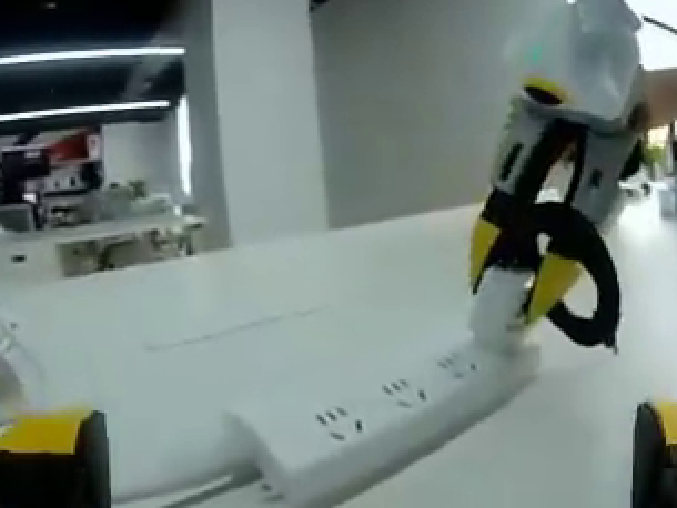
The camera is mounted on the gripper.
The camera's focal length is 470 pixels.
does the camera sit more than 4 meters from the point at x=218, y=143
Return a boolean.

false

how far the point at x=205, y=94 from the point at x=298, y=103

0.65 meters

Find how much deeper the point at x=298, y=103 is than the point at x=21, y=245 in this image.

1.22 meters

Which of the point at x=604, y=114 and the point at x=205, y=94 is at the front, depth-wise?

the point at x=604, y=114

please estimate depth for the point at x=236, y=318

0.56 meters

